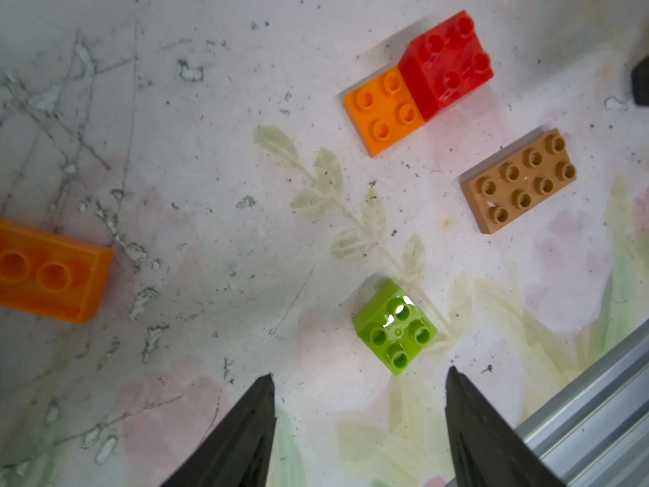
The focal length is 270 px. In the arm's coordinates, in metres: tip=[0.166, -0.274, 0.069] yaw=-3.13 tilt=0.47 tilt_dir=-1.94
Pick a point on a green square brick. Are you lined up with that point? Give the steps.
Green square brick: at (395, 326)
Going straight down, the gripper lands at: (342, 327)
Gap right in the picture ~ 0.025 m
Gap up in the picture ~ 0.007 m
Picture right, in the arm's axes = (cos(yaw), sin(yaw)) = (cos(-3.13), sin(-3.13)) = (-1.000, -0.012)
Picture up, in the arm's axes = (-sin(yaw), cos(yaw)) = (0.012, -1.000)
Move = gap right * picture right + gap up * picture up = 0.025 * (-1.000, -0.012) + 0.007 * (0.012, -1.000) = (-0.025, -0.007) m
New position = tip + move = (0.166, -0.274) + (-0.025, -0.007) = (0.141, -0.281) m
Distance to move = sqrt((-0.025)**2 + (-0.007)**2) = 0.026 m
Lined up (within 0.02 m)? 0.026 >= 0.02, so no
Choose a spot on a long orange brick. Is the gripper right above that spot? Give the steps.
Long orange brick: at (41, 270)
Going straight down, the gripper lands at: (342, 327)
Gap right in the picture ~ -0.132 m
Gap up in the picture ~ 0.037 m
Picture right, in the arm's axes = (cos(yaw), sin(yaw)) = (cos(-3.13), sin(-3.13)) = (-1.000, -0.012)
Picture up, in the arm's axes = (-sin(yaw), cos(yaw)) = (0.012, -1.000)
Move = gap right * picture right + gap up * picture up = -0.132 * (-1.000, -0.012) + 0.037 * (0.012, -1.000) = (0.132, -0.035) m
New position = tip + move = (0.166, -0.274) + (0.132, -0.035) = (0.298, -0.309) m
Distance to move = sqrt(0.132**2 + (-0.035)**2) = 0.137 m
Lined up (within 0.02 m)? 0.137 >= 0.02, so no
